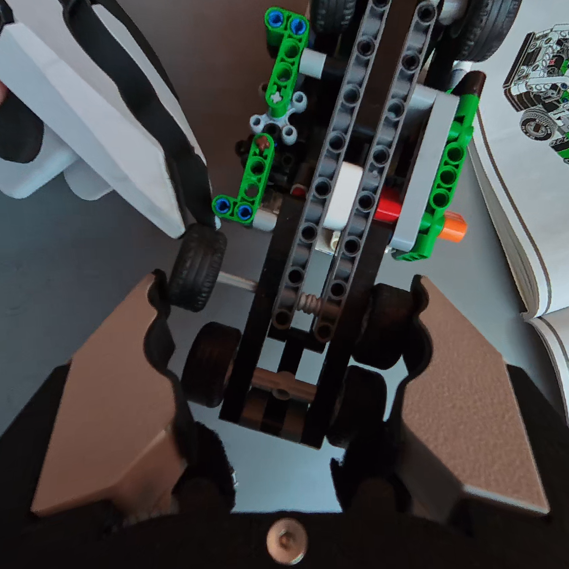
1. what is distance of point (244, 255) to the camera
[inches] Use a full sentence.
Looking through the camera, point (244, 255) is about 8.1 in away.
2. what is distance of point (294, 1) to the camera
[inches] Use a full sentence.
Looking through the camera, point (294, 1) is about 8.4 in away.
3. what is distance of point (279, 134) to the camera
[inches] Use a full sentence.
Looking through the camera, point (279, 134) is about 4.8 in away.
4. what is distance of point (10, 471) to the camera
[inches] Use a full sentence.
Looking through the camera, point (10, 471) is about 2.4 in away.
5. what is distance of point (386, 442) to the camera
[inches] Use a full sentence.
Looking through the camera, point (386, 442) is about 4.4 in away.
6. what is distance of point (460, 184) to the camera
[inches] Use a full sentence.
Looking through the camera, point (460, 184) is about 8.2 in away.
